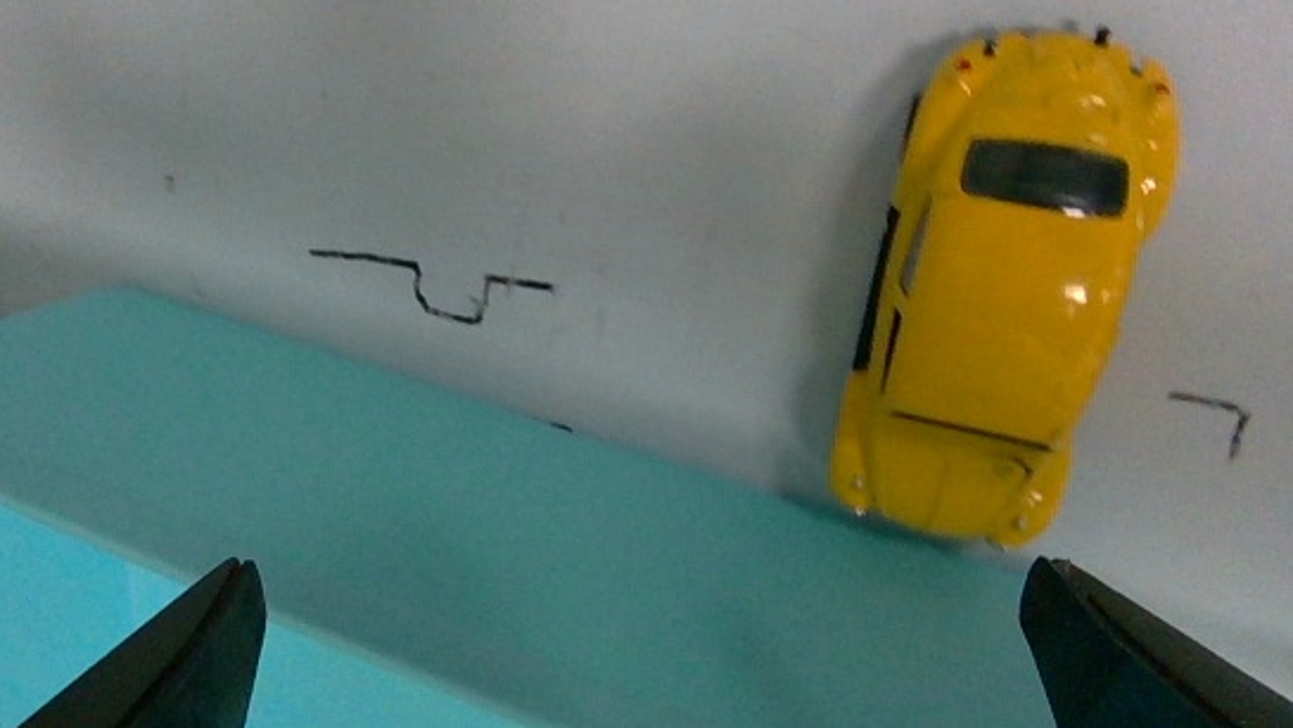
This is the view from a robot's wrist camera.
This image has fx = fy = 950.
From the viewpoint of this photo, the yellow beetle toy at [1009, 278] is 17 centimetres away.
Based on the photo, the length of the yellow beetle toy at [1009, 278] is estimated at 10 centimetres.
